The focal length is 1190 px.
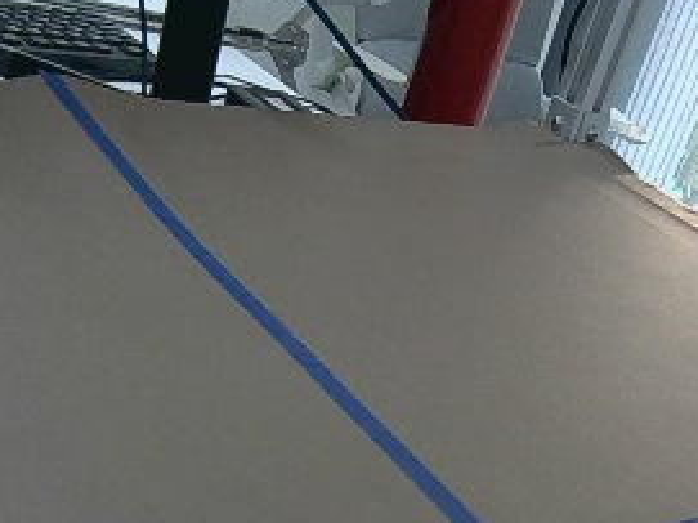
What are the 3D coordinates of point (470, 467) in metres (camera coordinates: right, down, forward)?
(0.041, 0.070, 0.400)

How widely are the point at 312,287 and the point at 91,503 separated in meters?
0.191

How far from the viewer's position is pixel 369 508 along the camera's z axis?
1.183ft

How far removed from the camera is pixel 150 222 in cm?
51.7

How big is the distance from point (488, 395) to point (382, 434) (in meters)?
0.064

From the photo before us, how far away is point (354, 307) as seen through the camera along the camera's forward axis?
49.3cm

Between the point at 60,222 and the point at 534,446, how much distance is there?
21.3 centimetres

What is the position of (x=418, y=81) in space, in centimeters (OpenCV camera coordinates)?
(5.1, -13.0, 87.2)

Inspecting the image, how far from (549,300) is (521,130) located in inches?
11.25

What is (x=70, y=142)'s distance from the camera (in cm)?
57.7

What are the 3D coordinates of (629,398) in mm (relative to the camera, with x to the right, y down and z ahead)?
(116, 56, 484)

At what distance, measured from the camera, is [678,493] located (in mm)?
422

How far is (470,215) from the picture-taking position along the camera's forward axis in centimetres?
63.8

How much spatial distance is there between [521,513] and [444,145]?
0.397 m

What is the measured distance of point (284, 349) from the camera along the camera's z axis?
1.451 feet

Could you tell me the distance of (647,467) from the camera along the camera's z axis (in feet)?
1.424

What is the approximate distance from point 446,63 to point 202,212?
0.356m

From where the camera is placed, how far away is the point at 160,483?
344 millimetres
